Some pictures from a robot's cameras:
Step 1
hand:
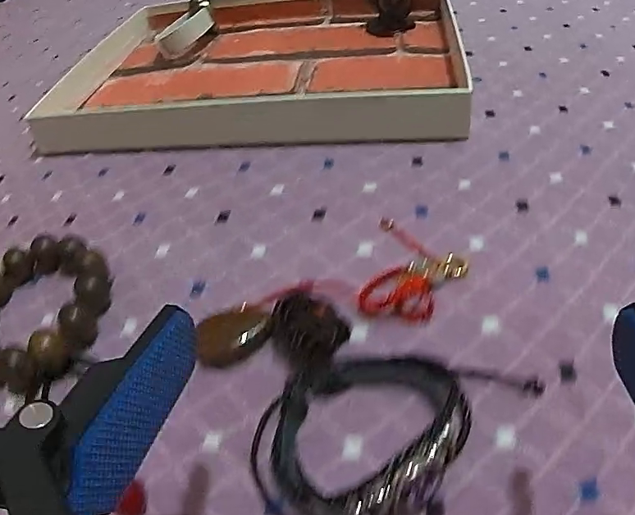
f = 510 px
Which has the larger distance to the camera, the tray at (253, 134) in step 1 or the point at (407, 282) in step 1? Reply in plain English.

The tray at (253, 134) in step 1 is farther.

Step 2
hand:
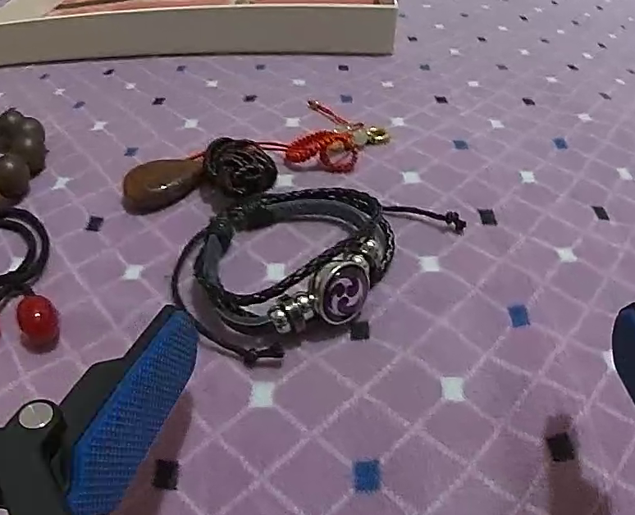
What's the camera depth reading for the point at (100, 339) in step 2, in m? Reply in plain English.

Depth: 0.156 meters.

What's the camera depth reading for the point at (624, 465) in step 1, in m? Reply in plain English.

It's 0.143 meters away.

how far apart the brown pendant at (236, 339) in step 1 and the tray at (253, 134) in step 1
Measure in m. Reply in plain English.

Around 0.159 meters.

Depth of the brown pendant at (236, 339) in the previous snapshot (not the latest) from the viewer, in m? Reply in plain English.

It's roughly 0.206 meters from the lens.

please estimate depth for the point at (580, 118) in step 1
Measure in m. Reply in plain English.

Its depth is about 0.297 meters.

